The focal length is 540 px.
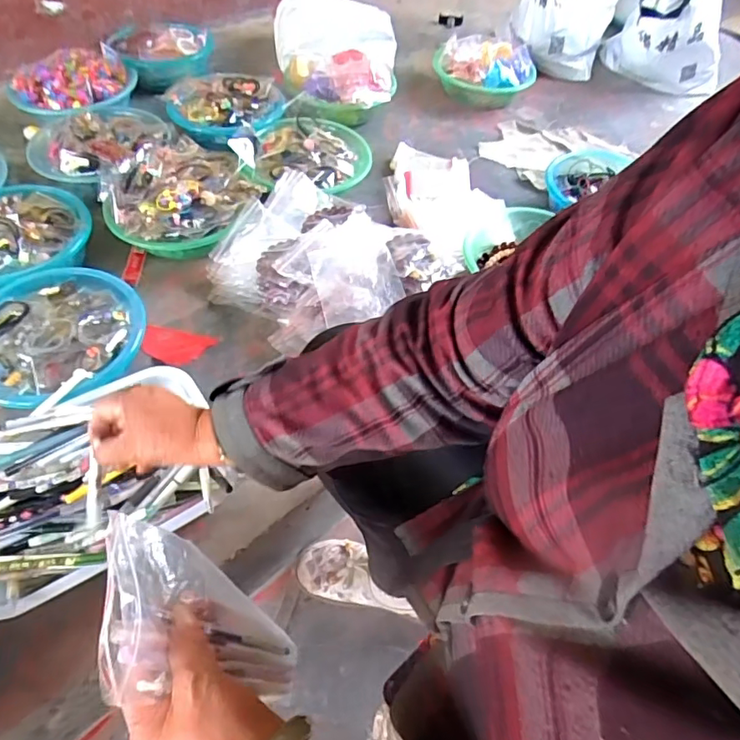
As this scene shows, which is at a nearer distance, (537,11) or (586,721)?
(586,721)

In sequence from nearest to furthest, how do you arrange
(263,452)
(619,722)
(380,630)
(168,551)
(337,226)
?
(619,722), (168,551), (263,452), (380,630), (337,226)

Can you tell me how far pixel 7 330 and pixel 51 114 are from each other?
584 mm

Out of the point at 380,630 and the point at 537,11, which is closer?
the point at 380,630

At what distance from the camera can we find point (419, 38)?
147.3 centimetres

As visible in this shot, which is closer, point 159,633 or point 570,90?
point 159,633

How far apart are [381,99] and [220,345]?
674 millimetres

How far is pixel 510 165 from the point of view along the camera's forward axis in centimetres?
114.4

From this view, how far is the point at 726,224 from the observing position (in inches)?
7.93

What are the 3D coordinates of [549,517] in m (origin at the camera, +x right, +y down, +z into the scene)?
(0.080, 0.066, 0.239)

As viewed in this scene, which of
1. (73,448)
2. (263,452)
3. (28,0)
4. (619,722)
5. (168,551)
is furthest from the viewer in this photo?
(28,0)

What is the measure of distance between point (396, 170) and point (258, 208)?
0.346m

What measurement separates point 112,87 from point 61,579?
3.263ft

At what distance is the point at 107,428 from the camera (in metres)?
0.478

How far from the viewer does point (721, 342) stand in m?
0.134

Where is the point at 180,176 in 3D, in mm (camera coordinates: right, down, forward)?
(-307, -313, 869)

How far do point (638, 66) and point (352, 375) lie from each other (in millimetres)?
1387

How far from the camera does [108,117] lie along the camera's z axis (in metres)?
1.019

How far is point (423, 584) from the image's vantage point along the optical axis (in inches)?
15.28

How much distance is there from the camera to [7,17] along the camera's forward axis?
3.790 feet

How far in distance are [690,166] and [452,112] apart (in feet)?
3.936

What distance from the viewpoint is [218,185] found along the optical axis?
88.3 cm

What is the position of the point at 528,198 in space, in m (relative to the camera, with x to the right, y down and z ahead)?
(0.317, -0.343, 1.073)
